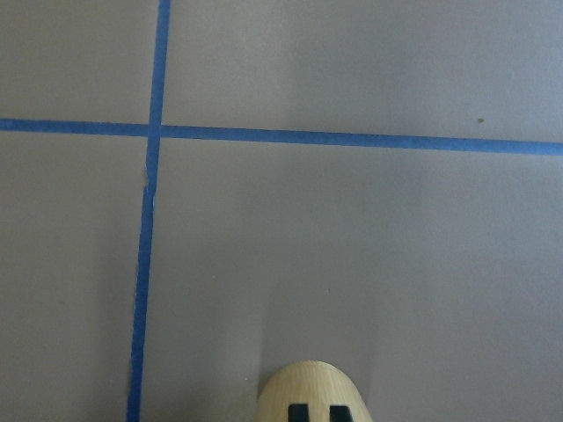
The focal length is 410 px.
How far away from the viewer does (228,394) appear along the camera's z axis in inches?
12.37

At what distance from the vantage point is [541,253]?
32.1 cm

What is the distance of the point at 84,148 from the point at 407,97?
0.867ft

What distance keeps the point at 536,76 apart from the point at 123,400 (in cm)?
41.8

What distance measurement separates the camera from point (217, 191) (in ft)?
1.065

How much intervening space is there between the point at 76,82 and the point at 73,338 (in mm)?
205

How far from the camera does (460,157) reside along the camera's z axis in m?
0.326

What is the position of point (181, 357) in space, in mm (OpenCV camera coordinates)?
(-78, 115, 316)

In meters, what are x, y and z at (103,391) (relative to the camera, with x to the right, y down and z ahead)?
(-0.139, 0.141, 0.314)

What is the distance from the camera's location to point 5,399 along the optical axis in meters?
0.314

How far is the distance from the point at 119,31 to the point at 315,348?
11.86 inches

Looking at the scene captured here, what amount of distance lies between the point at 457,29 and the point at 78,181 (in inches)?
13.06

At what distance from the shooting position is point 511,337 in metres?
0.317

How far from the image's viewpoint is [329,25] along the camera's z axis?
33.4 centimetres

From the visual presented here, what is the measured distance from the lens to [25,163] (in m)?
0.326

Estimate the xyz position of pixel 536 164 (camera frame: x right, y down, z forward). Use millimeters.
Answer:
(204, -36, 326)

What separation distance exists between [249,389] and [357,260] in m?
0.130

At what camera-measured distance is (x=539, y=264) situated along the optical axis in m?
0.321
